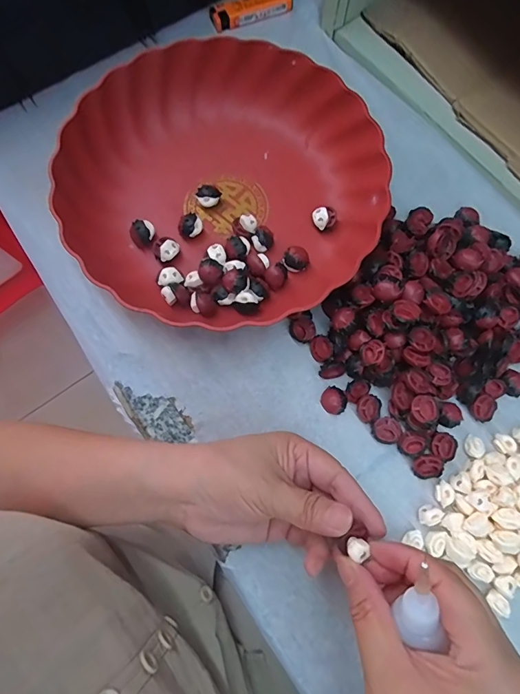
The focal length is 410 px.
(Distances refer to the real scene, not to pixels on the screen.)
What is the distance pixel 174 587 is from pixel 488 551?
0.760 ft

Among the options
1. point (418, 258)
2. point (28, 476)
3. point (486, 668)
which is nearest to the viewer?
point (486, 668)

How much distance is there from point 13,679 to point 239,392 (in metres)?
0.191

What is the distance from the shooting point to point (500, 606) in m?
0.263

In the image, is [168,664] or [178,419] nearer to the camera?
[168,664]

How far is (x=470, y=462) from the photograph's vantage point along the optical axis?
290 mm

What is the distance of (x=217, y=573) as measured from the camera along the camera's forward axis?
391 millimetres

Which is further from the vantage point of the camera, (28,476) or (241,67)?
(241,67)

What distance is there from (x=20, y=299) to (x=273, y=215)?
3.140 feet

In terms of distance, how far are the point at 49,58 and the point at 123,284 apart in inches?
9.54

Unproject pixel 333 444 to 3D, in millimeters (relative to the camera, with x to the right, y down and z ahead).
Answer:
(54, 71, 296)

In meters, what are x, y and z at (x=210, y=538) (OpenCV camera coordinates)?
(-0.031, 0.120, 0.254)

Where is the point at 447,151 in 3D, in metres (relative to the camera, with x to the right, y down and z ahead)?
(0.167, -0.174, 0.363)

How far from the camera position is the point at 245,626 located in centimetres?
36.6

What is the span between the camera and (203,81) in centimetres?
35.6

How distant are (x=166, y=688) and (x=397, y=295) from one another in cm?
26.5

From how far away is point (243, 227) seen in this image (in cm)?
32.9

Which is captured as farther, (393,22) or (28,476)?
(393,22)

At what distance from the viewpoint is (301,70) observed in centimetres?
33.7

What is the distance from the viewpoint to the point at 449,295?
0.949 feet

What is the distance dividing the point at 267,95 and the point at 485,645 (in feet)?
1.316

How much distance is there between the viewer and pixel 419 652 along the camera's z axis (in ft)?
0.619

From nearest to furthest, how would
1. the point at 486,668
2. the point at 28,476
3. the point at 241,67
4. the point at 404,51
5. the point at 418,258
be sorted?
1. the point at 486,668
2. the point at 28,476
3. the point at 418,258
4. the point at 241,67
5. the point at 404,51
